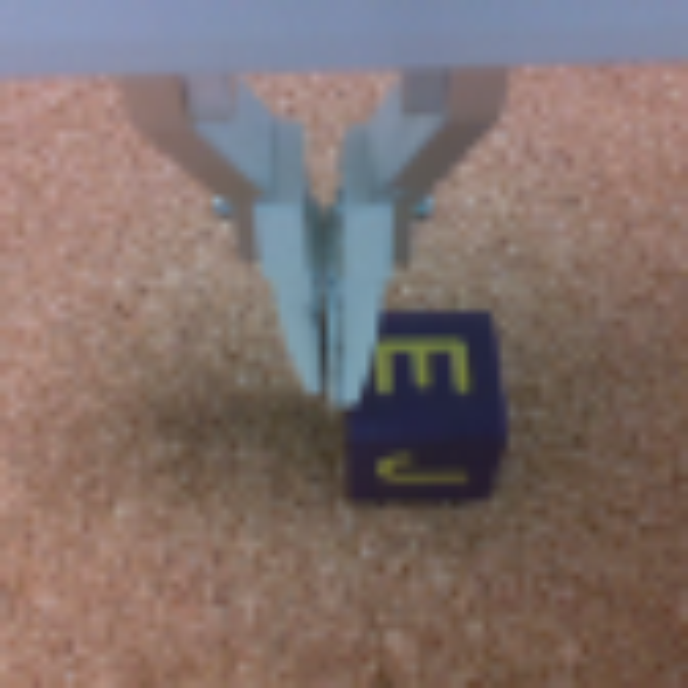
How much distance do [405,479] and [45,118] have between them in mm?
178

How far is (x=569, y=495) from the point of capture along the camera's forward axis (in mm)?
217

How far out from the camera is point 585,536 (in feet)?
0.693

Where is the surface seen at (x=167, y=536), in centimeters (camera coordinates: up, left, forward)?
(-4.6, 4.5, 20.9)

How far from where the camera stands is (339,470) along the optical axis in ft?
0.720

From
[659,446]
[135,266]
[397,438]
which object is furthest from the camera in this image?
[135,266]

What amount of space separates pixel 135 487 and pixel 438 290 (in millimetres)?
102

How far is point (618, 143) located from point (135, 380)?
0.573 ft

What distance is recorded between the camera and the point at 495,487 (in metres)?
0.214

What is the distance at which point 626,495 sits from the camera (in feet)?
0.713

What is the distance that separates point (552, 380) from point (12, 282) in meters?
0.156

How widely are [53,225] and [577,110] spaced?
17.6 cm

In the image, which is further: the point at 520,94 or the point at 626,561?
the point at 520,94

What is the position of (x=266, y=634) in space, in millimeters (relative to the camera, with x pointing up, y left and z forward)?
(-66, 20, 197)

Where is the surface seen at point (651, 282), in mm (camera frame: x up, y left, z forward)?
(19, -88, 255)

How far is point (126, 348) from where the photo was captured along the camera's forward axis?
0.239 meters

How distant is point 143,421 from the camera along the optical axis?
226mm

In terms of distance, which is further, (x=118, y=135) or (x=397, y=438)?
(x=118, y=135)

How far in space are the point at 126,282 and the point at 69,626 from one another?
0.098 metres

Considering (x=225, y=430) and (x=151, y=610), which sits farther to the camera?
(x=225, y=430)

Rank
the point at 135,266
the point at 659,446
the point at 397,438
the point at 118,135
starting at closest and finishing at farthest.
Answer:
the point at 397,438 < the point at 659,446 < the point at 135,266 < the point at 118,135

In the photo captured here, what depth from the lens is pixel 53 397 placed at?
229 mm

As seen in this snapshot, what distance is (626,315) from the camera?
0.249 meters
